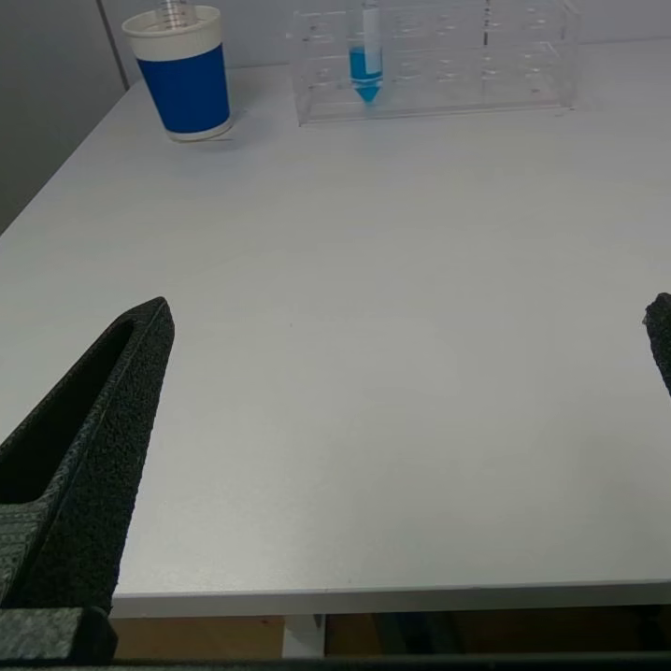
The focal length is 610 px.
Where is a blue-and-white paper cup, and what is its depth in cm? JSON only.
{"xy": [178, 52], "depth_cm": 46.3}
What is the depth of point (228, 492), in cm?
25.1
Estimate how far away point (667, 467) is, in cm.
24.2
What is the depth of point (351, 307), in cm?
33.4
